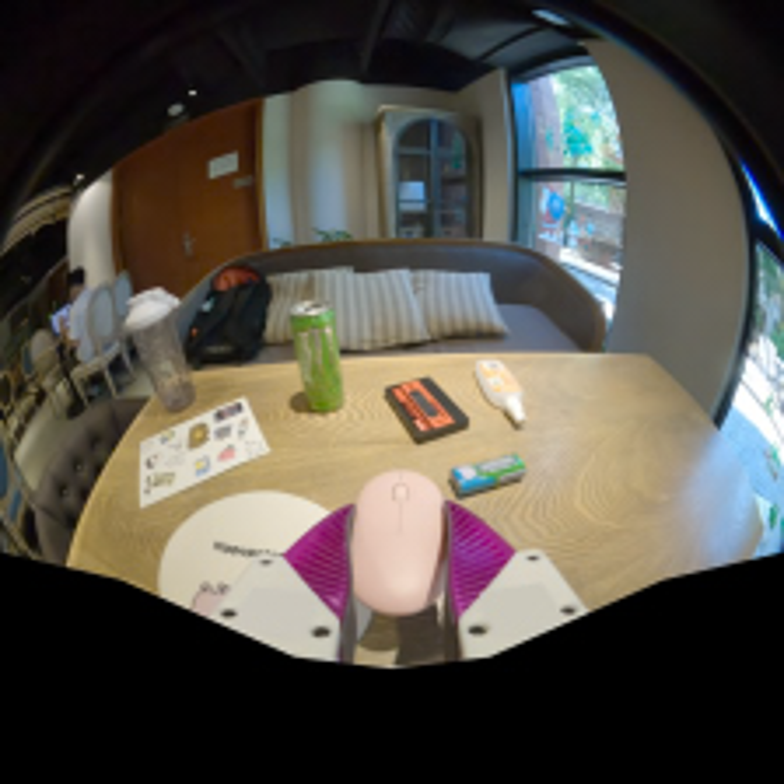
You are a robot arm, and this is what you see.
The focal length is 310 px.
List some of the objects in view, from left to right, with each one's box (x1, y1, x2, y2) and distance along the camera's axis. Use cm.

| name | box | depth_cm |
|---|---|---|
| clear plastic cup | [126, 290, 196, 413] | 34.2 |
| white sticker sheet | [140, 399, 270, 508] | 36.1 |
| white round mat | [158, 490, 329, 616] | 24.8 |
| gray sofa | [178, 238, 606, 364] | 128.5 |
| black backpack | [186, 266, 270, 368] | 108.4 |
| striped pillow | [266, 266, 354, 343] | 128.1 |
| green drink can | [290, 301, 343, 413] | 35.9 |
| striped pillow | [315, 270, 430, 350] | 113.7 |
| glass door cabinet | [378, 108, 480, 238] | 192.9 |
| black red cassette tape | [385, 378, 469, 444] | 40.6 |
| striped pillow | [413, 270, 508, 340] | 114.7 |
| blue green gum pack | [448, 455, 525, 497] | 30.0 |
| white glue bottle | [476, 360, 525, 427] | 45.3 |

